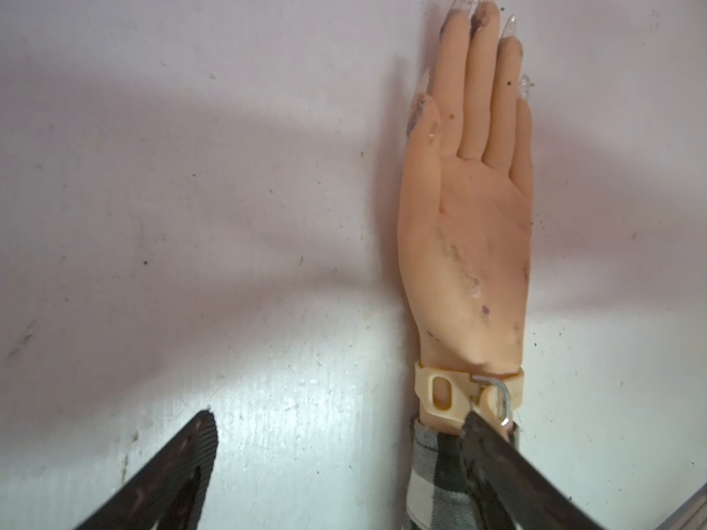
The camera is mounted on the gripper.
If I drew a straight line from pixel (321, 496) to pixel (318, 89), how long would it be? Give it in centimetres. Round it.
approx 18 centimetres

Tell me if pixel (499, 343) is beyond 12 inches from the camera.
no

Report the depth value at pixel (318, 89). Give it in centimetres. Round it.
Looks like 13 centimetres.

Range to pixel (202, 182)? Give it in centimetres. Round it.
The depth is 11 centimetres.

